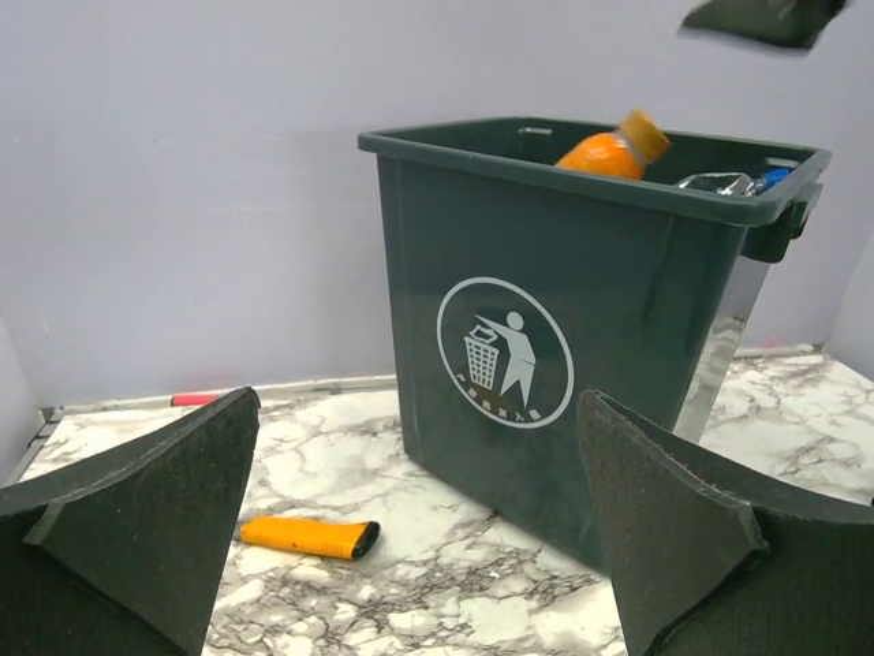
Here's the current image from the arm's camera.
If a tape measure were stretched from the orange bottle @ (607, 148) to the orange lighter, which way would it unroll in the image, right or left?

Left

If a strip of tape covers one side edge of the picture far enough to hide the orange lighter but not the orange bottle @ (607, 148), which edge is it on: left or right?

Left

With y measured upward from the image's bottom edge, which of the orange lighter or the orange bottle @ (607, 148) comes first when sorting by y descending?

The orange bottle

Zoomed in at the bottom of this image and scrolling up, which of the orange lighter or the orange bottle @ (607, 148) comes into view first?

The orange lighter

